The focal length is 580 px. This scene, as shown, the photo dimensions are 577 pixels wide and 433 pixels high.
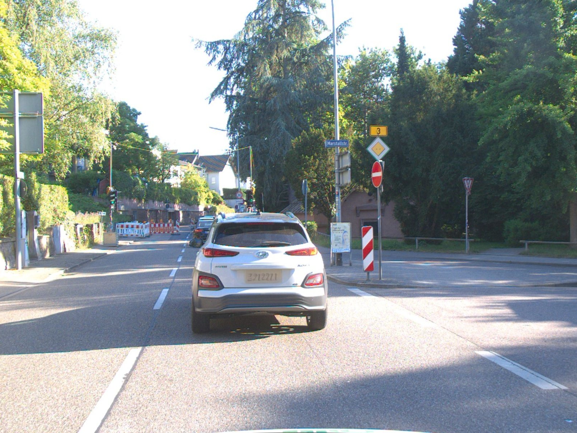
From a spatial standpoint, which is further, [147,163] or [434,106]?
[147,163]

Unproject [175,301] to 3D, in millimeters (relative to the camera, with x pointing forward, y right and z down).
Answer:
(10935, -2118, 1514)

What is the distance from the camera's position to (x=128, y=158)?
68.4m

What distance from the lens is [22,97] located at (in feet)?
63.1

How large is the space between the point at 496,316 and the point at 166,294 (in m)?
6.37

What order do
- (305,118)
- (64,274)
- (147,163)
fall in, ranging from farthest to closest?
(147,163)
(305,118)
(64,274)

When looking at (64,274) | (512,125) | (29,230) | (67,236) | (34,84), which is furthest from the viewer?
(67,236)

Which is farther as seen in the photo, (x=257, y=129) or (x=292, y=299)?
(x=257, y=129)

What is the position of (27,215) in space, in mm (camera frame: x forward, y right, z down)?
(22530, -10030, -16)

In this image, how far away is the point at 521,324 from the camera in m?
8.37

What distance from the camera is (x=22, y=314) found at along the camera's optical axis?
401 inches

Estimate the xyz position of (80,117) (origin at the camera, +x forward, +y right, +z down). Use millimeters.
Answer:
(26067, -9256, -4188)

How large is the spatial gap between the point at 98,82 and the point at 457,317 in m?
20.2

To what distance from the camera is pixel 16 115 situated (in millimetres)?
18674

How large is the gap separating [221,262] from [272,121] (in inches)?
1870

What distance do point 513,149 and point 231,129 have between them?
3975 cm

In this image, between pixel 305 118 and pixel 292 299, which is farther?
pixel 305 118

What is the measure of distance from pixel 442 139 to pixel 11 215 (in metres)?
18.0

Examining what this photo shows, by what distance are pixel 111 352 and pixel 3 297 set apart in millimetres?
7611

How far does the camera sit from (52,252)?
25.3 metres

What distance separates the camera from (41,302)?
11.7m

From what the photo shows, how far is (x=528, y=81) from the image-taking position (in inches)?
999

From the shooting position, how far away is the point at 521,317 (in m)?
8.90
